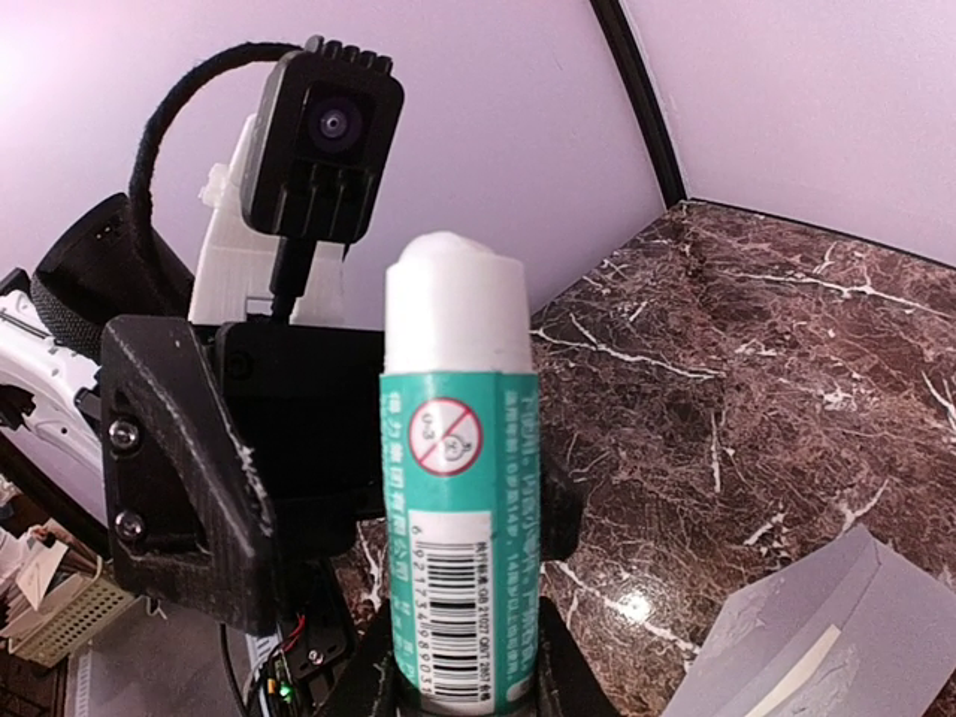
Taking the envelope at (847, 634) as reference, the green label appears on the left side in the photo.
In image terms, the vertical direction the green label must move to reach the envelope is down.
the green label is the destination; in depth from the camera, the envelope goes closer
